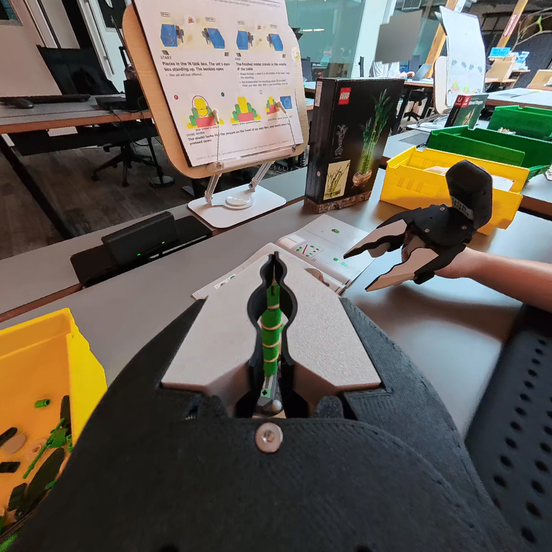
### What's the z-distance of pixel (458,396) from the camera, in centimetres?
Approximately 27.8 cm

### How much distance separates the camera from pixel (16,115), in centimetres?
Approximately 112.4 cm

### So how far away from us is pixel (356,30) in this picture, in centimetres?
Approximately 475.5 cm

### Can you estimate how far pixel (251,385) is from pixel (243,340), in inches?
Approximately 0.6 in

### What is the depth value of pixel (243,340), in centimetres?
Approximately 7.8 cm

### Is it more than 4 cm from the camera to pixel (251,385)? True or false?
True

